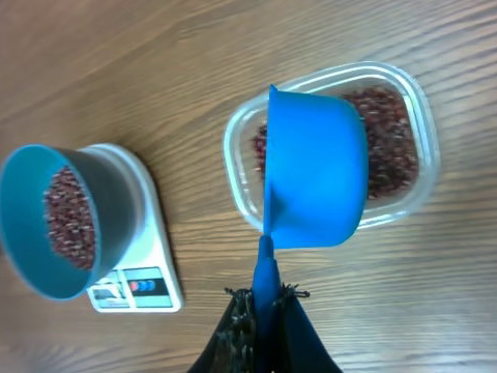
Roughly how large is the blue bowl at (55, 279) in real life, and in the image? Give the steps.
Actual size: about 16.6 cm
Edges: (6, 160), (112, 267)
Apparent size = sqrt((112 - 6)^2 + (267 - 160)^2) = 151 px
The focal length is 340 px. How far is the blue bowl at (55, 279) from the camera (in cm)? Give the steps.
Distance = focal length * actual size / apparent size = 340 * 16.6 / 151 = 37.4 cm
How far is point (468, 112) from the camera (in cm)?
27.3
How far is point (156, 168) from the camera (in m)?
0.411
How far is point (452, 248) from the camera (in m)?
0.290
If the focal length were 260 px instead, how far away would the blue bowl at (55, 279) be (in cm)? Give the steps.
Distance = focal length * actual size / apparent size = 260 * 16.6 / 151 = 28.6 cm
